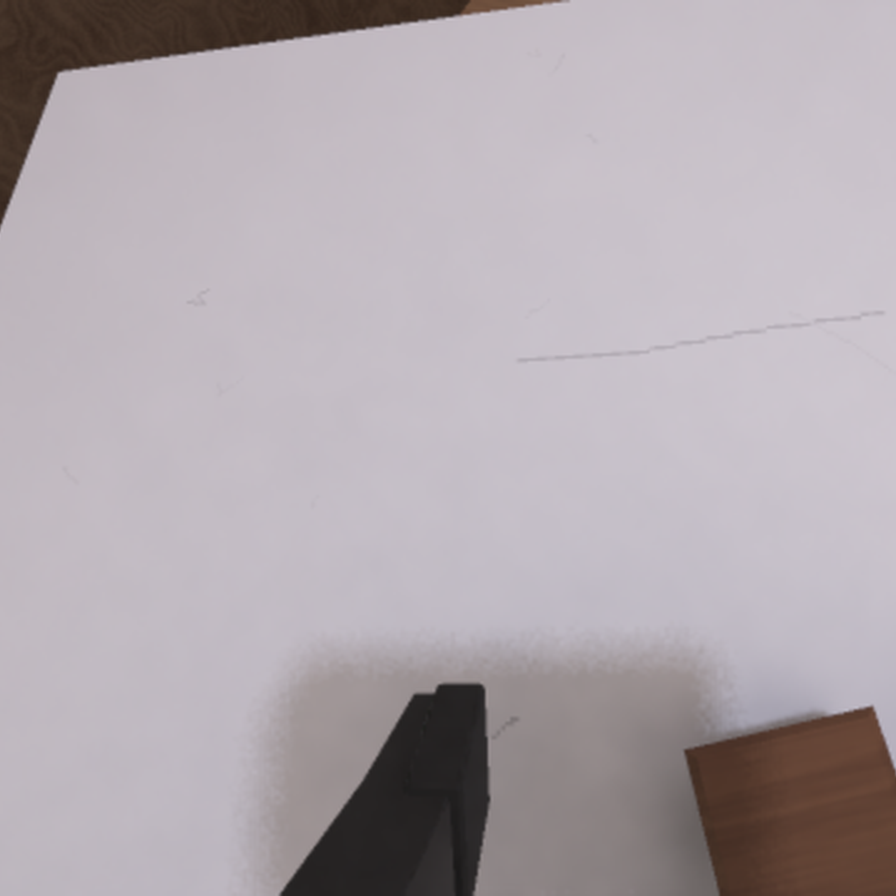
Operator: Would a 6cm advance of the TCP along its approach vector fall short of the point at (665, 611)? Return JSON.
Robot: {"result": false}
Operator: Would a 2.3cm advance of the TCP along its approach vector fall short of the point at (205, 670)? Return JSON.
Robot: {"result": true}
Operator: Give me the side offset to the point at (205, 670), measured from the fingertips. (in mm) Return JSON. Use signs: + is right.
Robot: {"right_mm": -95}
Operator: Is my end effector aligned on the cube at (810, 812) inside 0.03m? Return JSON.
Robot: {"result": true}
